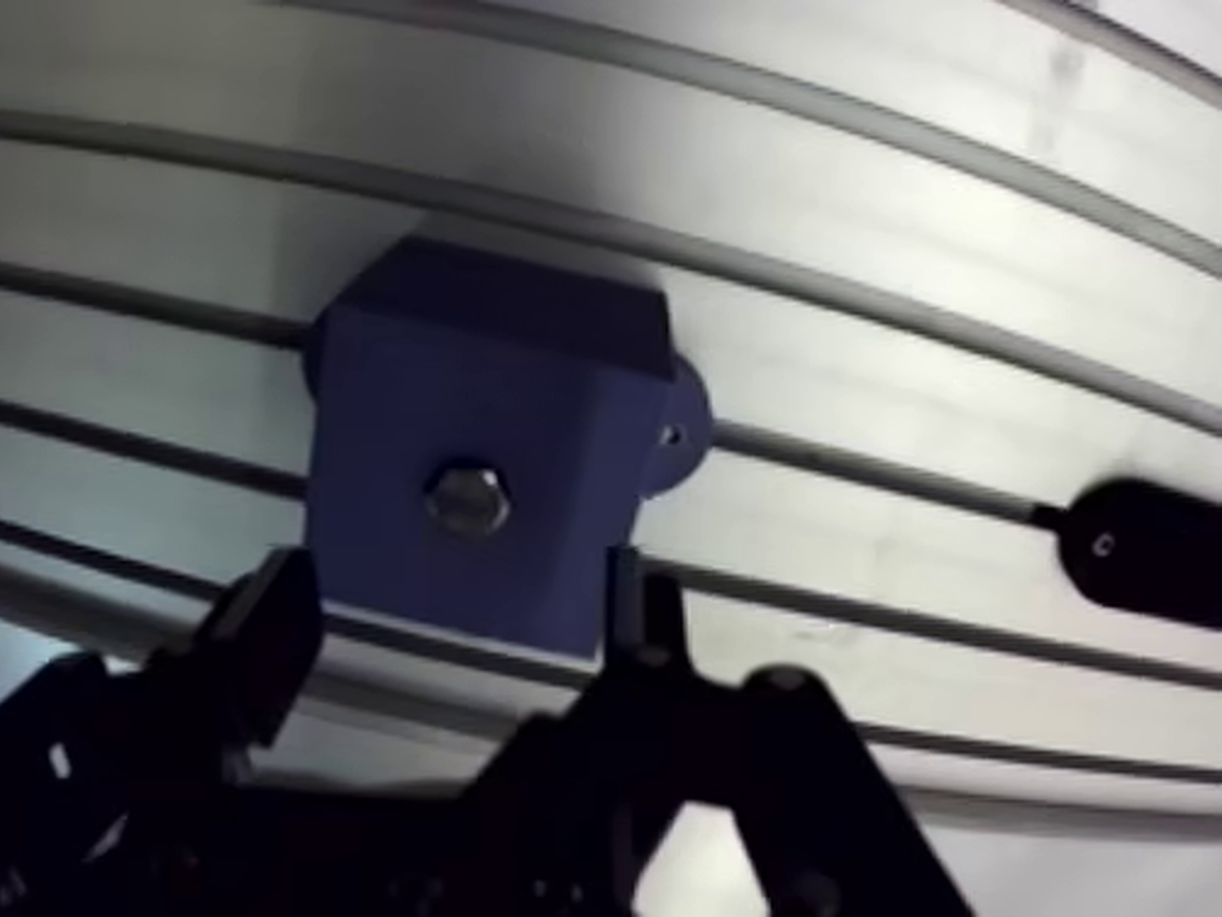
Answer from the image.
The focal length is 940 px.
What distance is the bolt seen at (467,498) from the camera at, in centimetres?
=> 20.2
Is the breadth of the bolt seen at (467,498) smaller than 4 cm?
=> yes
